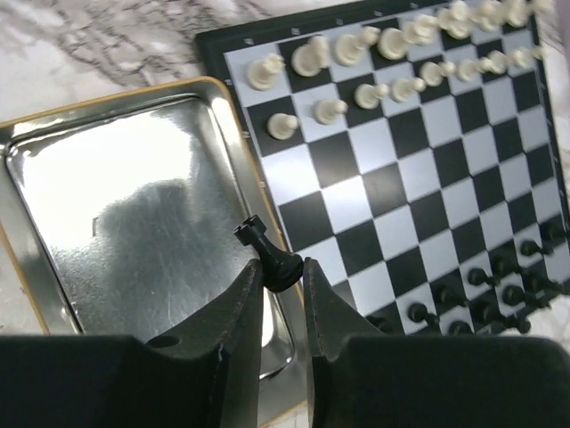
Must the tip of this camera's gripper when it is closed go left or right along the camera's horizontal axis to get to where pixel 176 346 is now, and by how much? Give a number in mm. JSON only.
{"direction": "left", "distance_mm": 20}

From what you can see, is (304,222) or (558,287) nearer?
(304,222)

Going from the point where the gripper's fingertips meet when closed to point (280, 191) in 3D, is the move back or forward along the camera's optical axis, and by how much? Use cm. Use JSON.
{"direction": "forward", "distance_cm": 9.6}

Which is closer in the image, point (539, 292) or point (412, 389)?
point (412, 389)

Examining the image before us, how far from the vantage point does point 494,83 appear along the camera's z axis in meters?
0.299

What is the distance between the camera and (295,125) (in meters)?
0.222

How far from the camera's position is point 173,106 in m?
0.232

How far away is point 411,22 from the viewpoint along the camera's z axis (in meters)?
0.267

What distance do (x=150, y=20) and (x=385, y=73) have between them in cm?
15.3

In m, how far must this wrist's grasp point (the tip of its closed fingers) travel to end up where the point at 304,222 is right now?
0.105

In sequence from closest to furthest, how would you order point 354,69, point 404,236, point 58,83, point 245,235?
point 245,235, point 58,83, point 354,69, point 404,236

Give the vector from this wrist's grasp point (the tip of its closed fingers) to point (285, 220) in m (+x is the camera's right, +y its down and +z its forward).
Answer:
(0.001, -0.016, 0.099)

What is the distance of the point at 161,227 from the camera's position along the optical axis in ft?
0.774

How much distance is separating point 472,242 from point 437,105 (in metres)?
0.111

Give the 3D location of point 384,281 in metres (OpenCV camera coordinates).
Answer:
(0.072, 0.049, 0.275)

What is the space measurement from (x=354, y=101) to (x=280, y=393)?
0.637 ft

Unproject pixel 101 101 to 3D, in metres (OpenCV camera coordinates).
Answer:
(-0.083, -0.051, 0.179)

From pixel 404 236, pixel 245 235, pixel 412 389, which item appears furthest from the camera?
pixel 404 236

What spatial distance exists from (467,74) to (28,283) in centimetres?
30.4

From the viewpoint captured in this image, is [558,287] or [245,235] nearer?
[245,235]

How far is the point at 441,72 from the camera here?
27.3 centimetres

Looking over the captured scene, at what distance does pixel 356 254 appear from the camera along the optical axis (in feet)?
0.874

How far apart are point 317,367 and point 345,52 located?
0.237 meters

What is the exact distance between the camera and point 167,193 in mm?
235

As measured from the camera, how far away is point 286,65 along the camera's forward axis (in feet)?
0.787

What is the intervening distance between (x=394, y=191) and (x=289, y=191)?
0.262ft

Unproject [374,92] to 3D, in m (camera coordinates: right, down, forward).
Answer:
(0.060, -0.081, 0.255)
